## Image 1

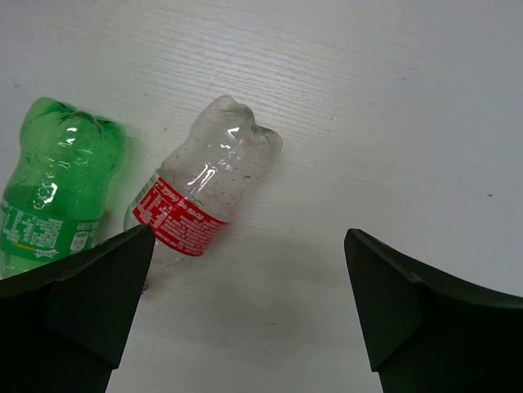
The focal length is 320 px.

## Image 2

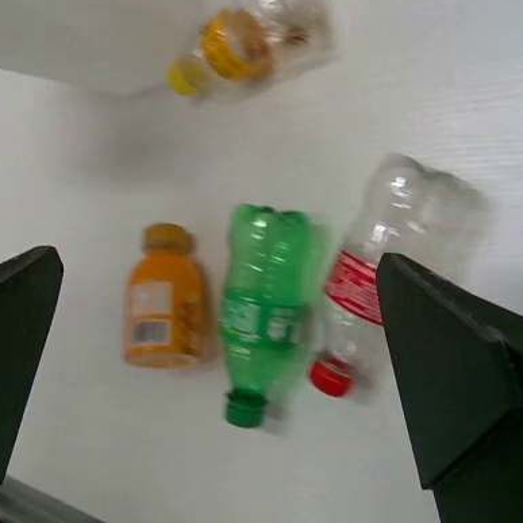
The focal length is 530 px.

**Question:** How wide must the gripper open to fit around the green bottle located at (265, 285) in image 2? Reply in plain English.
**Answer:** Looks like 5.9 centimeters.

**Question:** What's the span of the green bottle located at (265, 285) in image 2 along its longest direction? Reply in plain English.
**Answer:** It comes to about 15.8 centimeters.

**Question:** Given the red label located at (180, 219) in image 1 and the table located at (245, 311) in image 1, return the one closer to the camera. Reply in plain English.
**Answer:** Going with the red label.

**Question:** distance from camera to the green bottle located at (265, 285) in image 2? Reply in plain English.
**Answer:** That's 37.4 centimeters.

